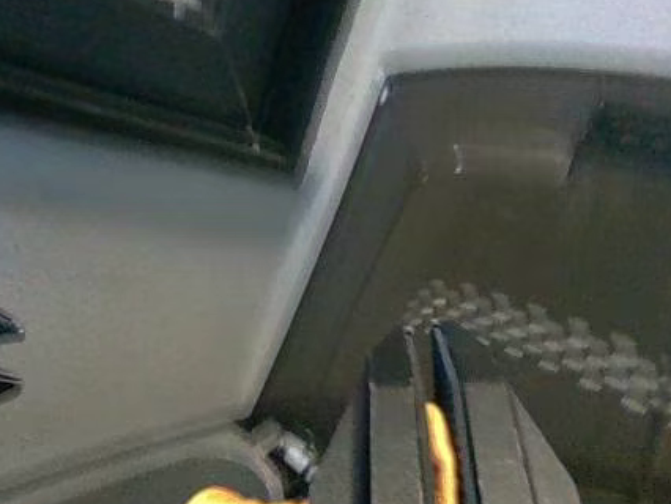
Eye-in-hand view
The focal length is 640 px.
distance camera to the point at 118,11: 0.469 meters.
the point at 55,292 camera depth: 0.467 meters.
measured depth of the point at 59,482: 0.349 meters.
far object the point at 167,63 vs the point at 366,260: The point at 167,63.
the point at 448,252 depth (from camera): 0.369 meters.
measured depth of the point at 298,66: 0.576 meters.
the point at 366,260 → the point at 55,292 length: 0.234 meters.
